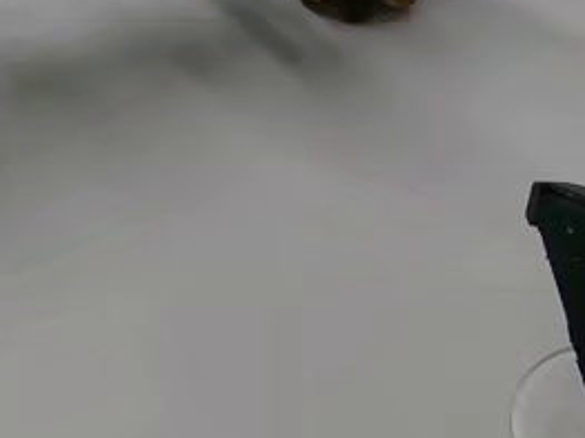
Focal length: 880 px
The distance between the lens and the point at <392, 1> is 396 mm.
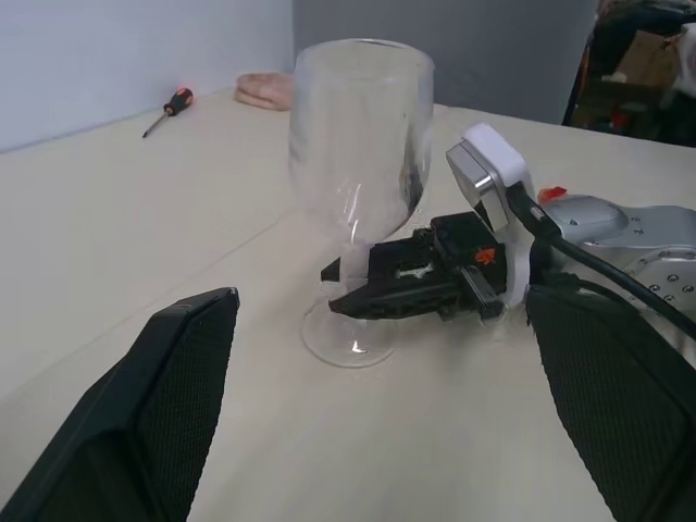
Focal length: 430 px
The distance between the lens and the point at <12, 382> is 264 mm.
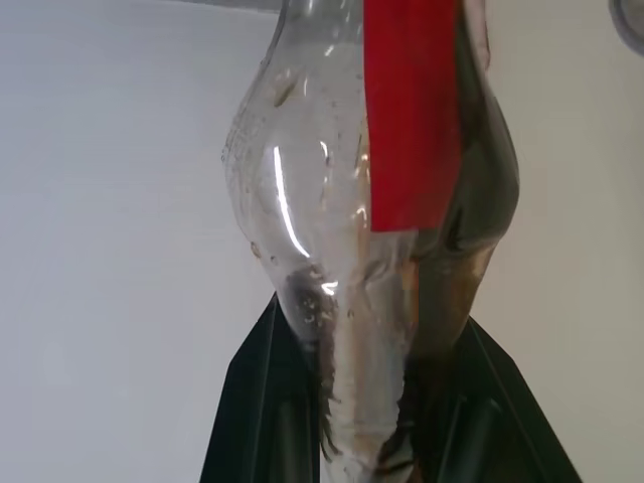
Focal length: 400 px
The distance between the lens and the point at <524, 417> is 60 mm.
